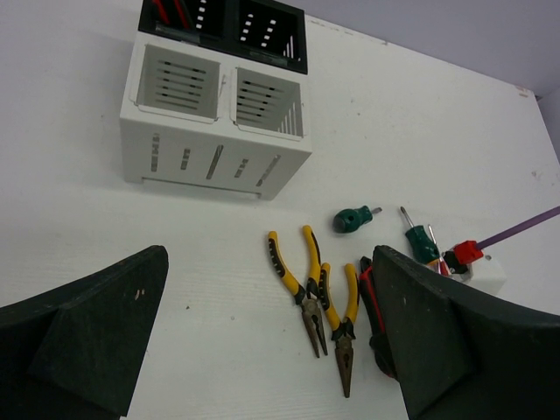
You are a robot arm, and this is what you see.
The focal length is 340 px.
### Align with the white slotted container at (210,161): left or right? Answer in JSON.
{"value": "left"}

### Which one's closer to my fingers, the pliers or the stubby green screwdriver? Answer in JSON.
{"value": "pliers"}

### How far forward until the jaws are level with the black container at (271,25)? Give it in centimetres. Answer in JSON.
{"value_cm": 38.0}

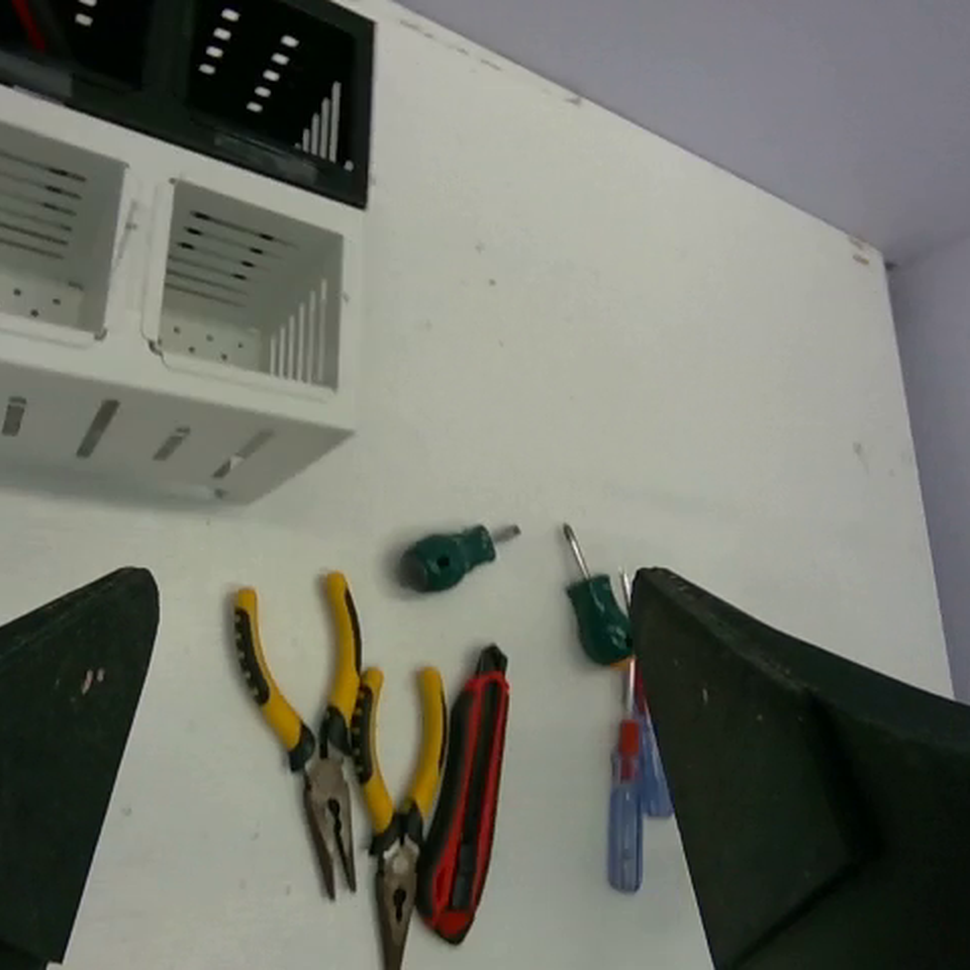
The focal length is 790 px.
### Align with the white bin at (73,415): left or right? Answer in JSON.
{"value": "left"}

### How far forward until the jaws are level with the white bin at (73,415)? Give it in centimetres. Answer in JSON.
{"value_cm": 13.0}

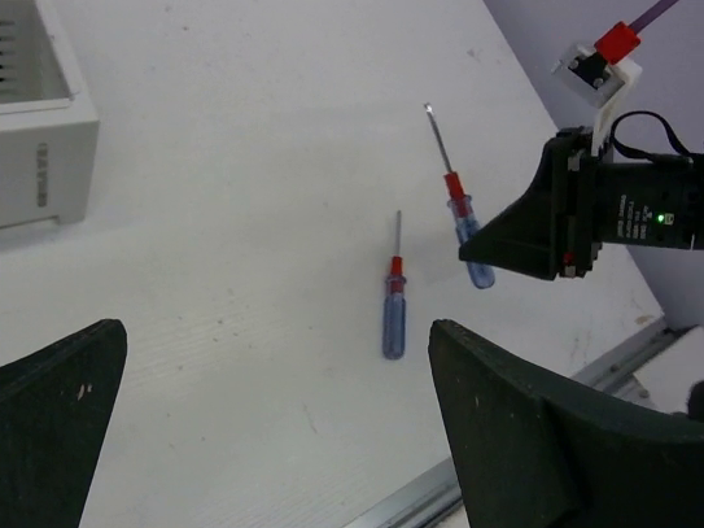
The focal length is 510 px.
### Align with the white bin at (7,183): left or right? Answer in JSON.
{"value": "left"}

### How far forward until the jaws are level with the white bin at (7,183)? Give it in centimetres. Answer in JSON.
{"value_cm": 15.3}

